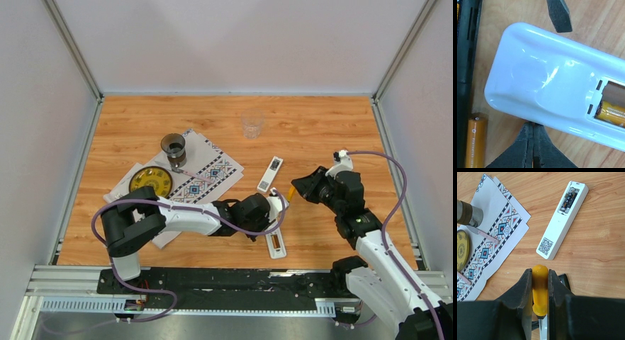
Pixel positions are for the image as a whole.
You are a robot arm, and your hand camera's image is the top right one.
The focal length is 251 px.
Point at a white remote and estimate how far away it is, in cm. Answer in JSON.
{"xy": [557, 81], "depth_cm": 12.9}
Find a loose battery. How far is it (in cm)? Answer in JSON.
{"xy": [475, 143], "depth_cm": 14.3}
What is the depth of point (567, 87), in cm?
12.9
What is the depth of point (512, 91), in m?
0.129
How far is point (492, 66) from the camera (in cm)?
13.0
